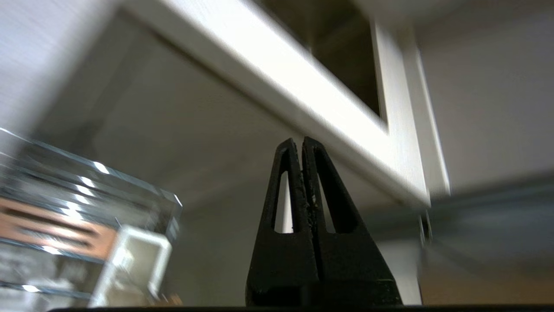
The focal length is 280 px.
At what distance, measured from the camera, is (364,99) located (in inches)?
27.59

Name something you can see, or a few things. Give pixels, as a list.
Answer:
- rack (64, 208)
